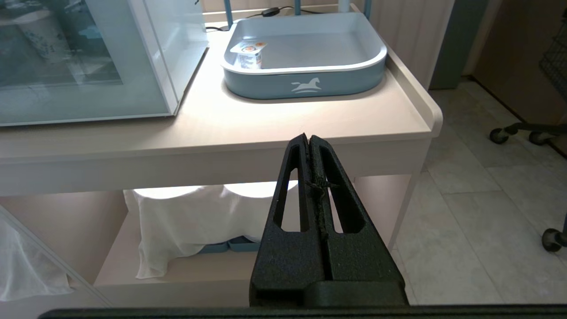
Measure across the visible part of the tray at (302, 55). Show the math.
Physical span ≈ 32.5 cm
Edge pixels: (222, 60), (386, 51)
Apparent span = √((386 - 222)² + (60 - 51)²) = 164 px
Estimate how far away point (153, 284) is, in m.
0.824
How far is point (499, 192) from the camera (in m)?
1.457
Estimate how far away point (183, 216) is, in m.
0.757
